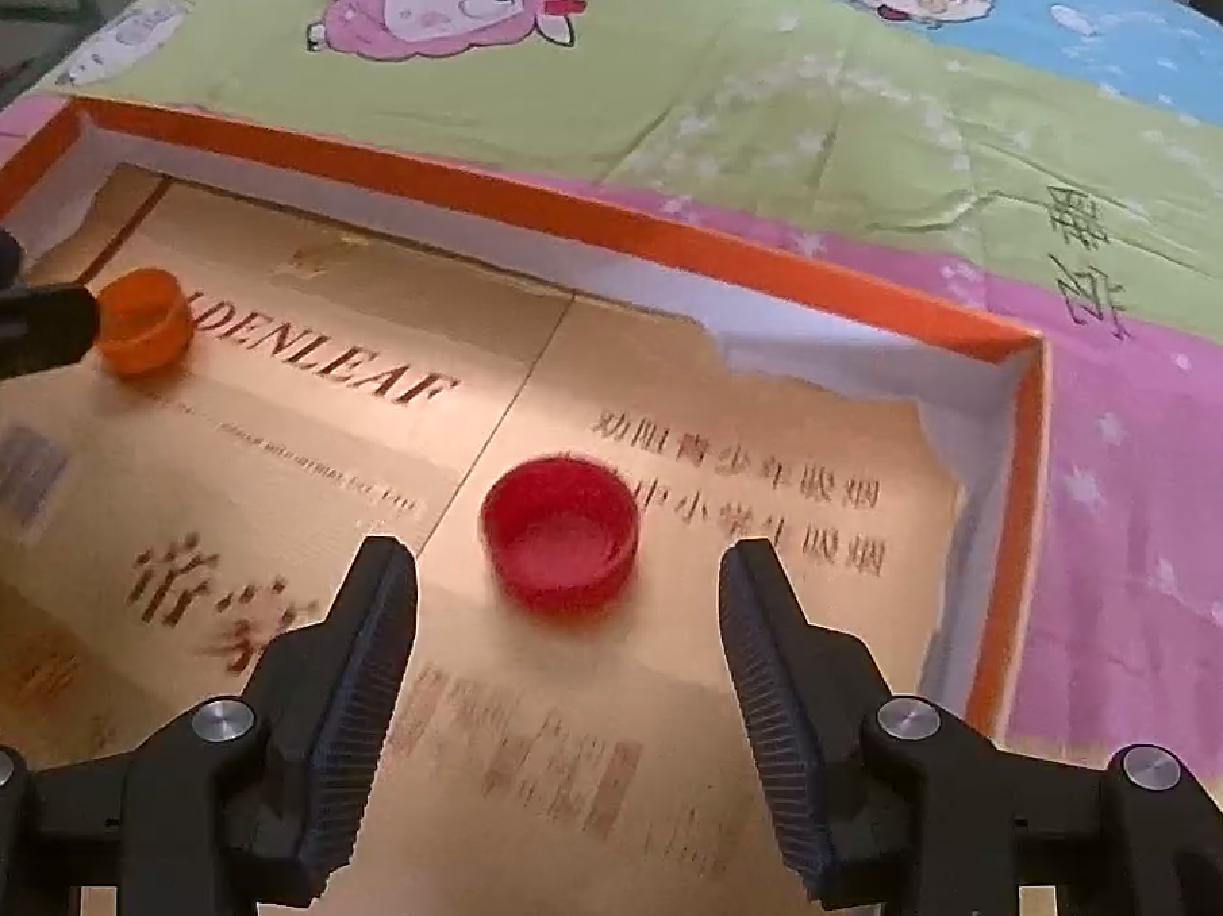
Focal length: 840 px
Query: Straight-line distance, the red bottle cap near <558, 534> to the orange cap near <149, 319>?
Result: About 5.1 inches.
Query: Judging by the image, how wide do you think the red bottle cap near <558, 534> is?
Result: About 1.2 inches.
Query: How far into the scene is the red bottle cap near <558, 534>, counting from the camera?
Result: About 6.6 inches.
